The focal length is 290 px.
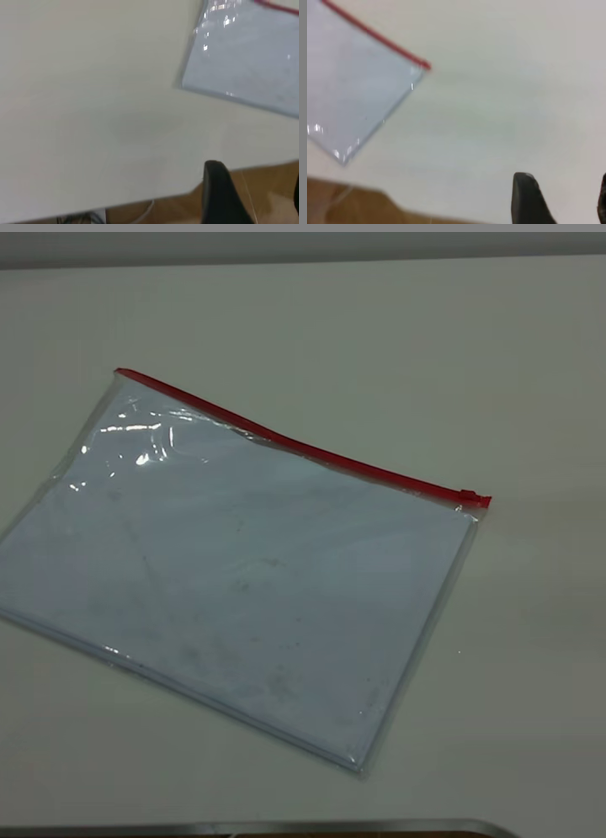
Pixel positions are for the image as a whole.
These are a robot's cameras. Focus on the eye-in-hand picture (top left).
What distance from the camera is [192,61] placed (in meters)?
0.56

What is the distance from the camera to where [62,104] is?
20.40 inches

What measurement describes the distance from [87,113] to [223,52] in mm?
286

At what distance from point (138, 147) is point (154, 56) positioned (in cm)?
18.7

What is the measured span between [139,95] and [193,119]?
0.11m

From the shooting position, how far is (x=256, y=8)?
603 mm

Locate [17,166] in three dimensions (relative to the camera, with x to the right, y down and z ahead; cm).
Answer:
(-22.1, 8.3, 47.2)

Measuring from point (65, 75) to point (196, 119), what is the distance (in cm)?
25.7

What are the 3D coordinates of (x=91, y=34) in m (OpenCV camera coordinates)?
(-0.123, -0.163, 0.579)

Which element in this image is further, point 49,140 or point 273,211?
point 273,211

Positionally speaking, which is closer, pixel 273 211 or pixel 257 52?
pixel 257 52

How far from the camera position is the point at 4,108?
0.51 m

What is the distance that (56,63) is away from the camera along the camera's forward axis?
21.70 inches

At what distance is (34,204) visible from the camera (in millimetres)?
447

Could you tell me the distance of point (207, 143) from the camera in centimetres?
48.9

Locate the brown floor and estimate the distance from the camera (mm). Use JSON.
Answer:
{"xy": [271, 182], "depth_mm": 1452}

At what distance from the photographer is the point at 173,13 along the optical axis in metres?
0.60

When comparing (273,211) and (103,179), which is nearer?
(103,179)
